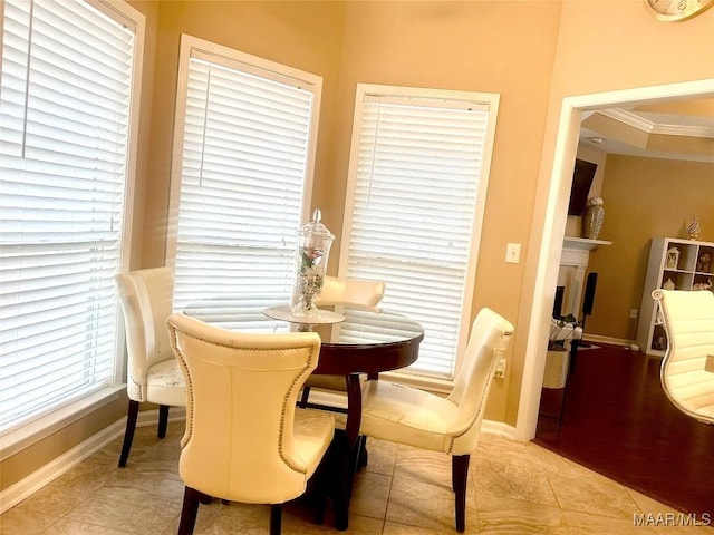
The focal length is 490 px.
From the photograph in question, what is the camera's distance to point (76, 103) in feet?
7.18

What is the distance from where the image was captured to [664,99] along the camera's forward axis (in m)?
2.52

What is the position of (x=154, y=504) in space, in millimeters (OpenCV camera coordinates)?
(-877, 1027, 2121)

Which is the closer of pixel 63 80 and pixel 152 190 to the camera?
pixel 63 80

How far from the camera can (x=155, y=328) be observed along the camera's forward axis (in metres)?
2.52

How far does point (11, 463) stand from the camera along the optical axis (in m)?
2.00

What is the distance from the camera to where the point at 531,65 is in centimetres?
311

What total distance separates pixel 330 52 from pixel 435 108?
2.63ft

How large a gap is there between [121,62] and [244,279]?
139 cm

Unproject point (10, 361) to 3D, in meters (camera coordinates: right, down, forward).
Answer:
(-1.41, 0.38, 1.99)

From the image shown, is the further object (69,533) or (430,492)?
(430,492)

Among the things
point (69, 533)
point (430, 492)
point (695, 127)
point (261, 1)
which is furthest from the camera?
point (695, 127)

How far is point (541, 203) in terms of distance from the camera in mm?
3111

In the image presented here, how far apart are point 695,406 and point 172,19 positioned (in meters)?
3.52

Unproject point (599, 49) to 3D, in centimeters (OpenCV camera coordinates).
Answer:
(139, -125, 280)

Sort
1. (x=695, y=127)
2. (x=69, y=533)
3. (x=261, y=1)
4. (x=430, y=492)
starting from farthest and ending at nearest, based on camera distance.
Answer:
(x=695, y=127) → (x=261, y=1) → (x=430, y=492) → (x=69, y=533)

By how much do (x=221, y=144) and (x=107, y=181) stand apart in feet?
2.39

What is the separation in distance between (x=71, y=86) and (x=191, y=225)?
38.6 inches

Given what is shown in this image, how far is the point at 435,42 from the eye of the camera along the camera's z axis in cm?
320

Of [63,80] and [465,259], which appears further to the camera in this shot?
[465,259]

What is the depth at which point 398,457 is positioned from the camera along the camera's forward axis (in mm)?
2809

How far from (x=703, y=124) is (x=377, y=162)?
14.9 ft

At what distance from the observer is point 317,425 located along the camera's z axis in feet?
6.34
